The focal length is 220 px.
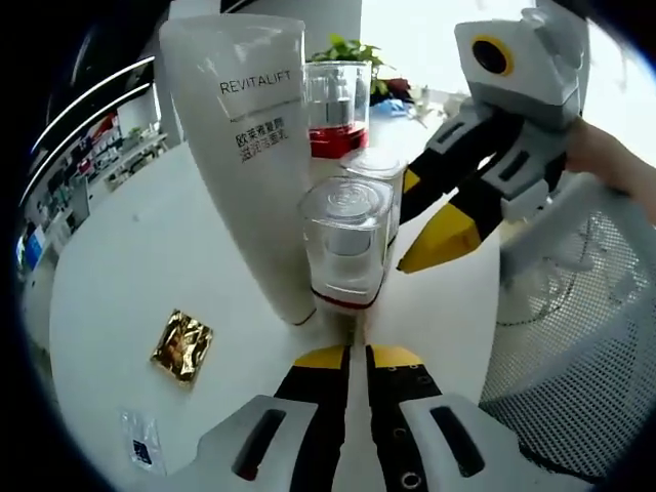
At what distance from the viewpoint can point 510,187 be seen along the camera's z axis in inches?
3.26

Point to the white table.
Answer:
(113, 267)

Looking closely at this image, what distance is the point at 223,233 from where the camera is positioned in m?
0.237

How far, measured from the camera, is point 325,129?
0.301ft

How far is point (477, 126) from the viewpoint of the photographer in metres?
0.108

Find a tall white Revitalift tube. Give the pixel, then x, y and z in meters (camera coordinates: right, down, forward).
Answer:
(250, 155), at (-0.030, -0.029, 0.056)

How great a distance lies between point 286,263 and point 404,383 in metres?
0.069

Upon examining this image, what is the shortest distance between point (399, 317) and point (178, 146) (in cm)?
106.5

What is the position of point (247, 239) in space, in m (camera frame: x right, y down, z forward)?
(-0.037, -0.005, 0.073)

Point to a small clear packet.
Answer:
(140, 451)

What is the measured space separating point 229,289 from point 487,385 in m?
0.246

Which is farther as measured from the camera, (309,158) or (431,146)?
(431,146)

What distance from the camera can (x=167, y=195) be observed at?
0.326m

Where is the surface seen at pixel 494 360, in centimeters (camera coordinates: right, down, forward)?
(12.6, 9.4, 14.0)

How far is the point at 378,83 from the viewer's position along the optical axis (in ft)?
2.353

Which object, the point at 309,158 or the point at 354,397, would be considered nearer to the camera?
the point at 309,158

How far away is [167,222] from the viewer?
0.259m

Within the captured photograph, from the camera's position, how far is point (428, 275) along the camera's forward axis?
0.196 m

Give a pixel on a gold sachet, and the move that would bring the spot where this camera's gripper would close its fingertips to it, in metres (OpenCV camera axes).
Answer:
(182,346), offset (-0.145, 0.033, 0.012)

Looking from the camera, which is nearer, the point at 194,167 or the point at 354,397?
the point at 354,397

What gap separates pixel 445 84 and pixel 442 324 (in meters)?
2.241

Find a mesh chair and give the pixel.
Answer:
[574, 338]
